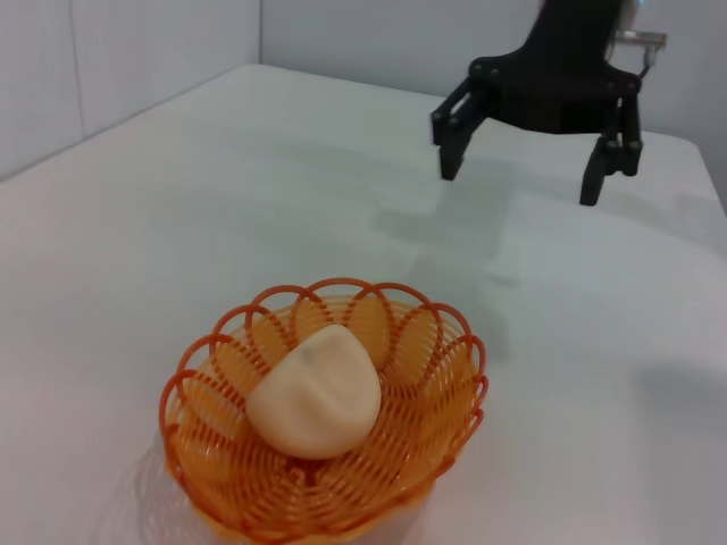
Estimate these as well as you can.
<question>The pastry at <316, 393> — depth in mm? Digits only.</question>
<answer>340</answer>
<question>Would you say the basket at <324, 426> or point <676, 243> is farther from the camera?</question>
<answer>point <676, 243></answer>
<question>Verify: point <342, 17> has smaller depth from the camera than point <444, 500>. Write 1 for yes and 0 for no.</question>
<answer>0</answer>
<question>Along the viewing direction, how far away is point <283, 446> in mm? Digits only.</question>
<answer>334</answer>
